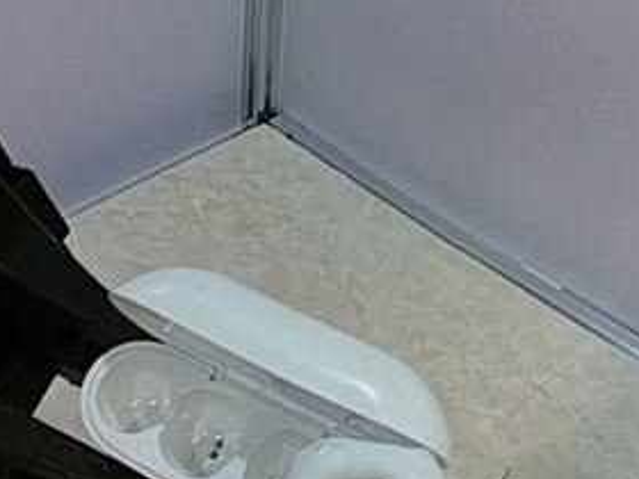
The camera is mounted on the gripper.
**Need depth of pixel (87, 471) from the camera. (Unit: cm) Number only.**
14.4

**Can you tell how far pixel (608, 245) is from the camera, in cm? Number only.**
65.5

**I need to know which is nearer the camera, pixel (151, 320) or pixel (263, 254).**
pixel (151, 320)

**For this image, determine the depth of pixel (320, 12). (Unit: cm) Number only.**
78.5

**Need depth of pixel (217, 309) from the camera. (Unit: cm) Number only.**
13.3

